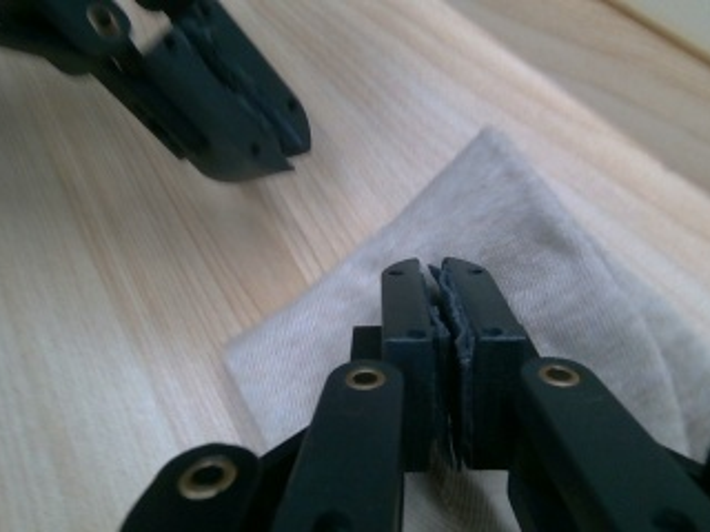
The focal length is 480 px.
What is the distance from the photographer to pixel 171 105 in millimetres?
110

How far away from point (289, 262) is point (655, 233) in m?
0.100

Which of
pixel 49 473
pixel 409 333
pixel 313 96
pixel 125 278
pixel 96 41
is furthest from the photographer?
pixel 313 96

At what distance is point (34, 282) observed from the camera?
14.7cm

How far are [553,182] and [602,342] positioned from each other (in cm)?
5.8

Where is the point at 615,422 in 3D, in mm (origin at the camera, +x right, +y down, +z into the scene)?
(30, 18, 53)

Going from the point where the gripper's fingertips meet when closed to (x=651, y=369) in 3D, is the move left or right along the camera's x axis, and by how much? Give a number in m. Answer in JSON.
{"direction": "right", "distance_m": 0.041}

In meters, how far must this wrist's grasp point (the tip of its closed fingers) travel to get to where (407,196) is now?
0.040

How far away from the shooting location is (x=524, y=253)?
104mm

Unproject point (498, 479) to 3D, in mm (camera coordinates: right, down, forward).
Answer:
(27, 40, 89)

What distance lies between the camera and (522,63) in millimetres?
160

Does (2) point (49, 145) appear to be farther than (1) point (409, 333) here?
Yes

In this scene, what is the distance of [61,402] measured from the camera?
0.128 metres

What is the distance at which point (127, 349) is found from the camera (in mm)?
132

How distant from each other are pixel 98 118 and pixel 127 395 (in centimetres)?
10.4

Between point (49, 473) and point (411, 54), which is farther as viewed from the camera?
point (411, 54)

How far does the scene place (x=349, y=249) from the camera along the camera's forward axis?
13.5 centimetres

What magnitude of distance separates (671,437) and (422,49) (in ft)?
0.465

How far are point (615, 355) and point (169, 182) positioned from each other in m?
0.135

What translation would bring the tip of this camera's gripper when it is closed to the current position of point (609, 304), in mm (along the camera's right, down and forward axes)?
(35, 2, -16)

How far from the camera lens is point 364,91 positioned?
164 millimetres

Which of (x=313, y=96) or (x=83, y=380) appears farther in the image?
(x=313, y=96)

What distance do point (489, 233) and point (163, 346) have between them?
0.088 meters

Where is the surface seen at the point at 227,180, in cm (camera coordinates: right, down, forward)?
(-3.3, -2.2, 12.8)

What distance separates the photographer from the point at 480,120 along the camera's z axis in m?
0.150

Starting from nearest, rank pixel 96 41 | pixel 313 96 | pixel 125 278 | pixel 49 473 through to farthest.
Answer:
pixel 96 41
pixel 49 473
pixel 125 278
pixel 313 96

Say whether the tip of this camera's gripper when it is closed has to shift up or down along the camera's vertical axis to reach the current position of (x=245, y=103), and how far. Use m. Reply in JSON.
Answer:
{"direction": "up", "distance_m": 0.044}
